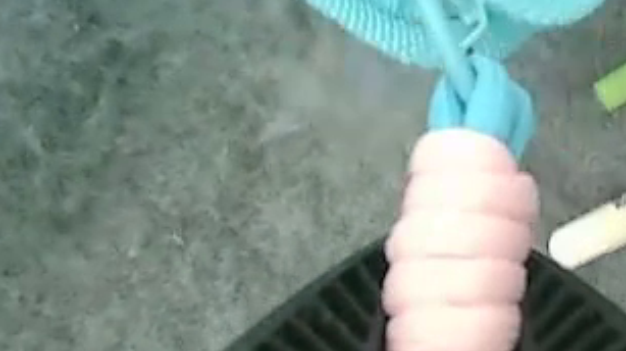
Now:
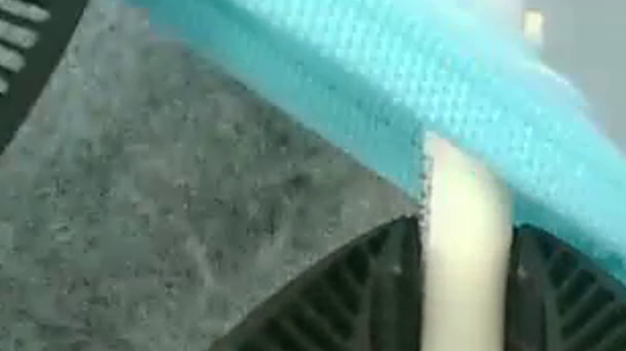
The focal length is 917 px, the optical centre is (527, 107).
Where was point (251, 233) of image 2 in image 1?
[78, 110]
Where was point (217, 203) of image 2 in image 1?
[40, 89]
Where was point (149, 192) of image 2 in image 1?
out of view
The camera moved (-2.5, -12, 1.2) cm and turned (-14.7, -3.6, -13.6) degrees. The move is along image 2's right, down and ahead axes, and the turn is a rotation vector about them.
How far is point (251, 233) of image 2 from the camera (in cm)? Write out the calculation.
In image 1: (78, 110)
Lens distortion: small
With the camera's turn undone = (78, 110) rotated by (14.7, 3.6, 13.6) degrees = (168, -228)
Disparity in y = -228 - 233 = -461 px
Pixels from centre = -228 - 107 = -335 px
Depth = (focal length * move down - pixels from centre * move ahead) / disparity = (917 * (-12) - (-335) * 1.2) / (-461) = (-11004 - (-402)) / (-461) = -10602 / (-461) = 23.0 cm
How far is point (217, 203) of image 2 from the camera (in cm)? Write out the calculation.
In image 1: (40, 89)
Lens distortion: small
With the camera's turn undone = (40, 89) rotated by (14.7, 3.6, 13.6) degrees = (134, -259)
Disparity in y = -259 - 203 = -462 px
Pixels from centre = -259 - 107 = -366 px
Depth = (focal length * move down - pixels from centre * move ahead) / disparity = (917 * (-12) - (-366) * 1.2) / (-462) = (-11004 - (-439.2)) / (-462) = -10564.8 / (-462) = 22.9 cm
